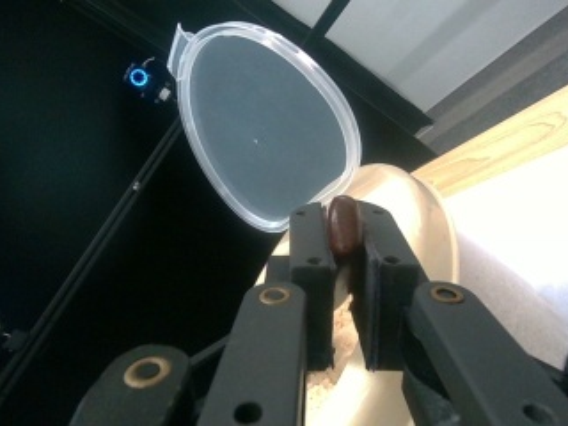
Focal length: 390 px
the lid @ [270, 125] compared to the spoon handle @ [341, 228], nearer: The spoon handle.
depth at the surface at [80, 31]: 54 inches.
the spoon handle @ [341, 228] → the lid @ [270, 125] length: 6 inches.
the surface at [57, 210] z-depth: 46 inches.
